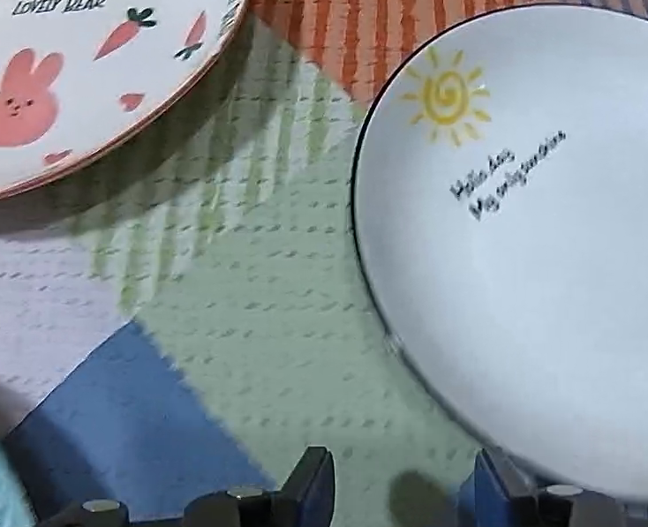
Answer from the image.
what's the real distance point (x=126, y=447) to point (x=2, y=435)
49 millimeters
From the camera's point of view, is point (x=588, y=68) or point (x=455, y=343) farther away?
point (x=588, y=68)
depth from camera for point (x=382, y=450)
207 millimeters
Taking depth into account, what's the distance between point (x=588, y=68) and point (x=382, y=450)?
167 millimeters
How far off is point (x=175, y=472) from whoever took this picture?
204 millimeters
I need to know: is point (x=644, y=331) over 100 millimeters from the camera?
yes
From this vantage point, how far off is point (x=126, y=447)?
208 millimeters
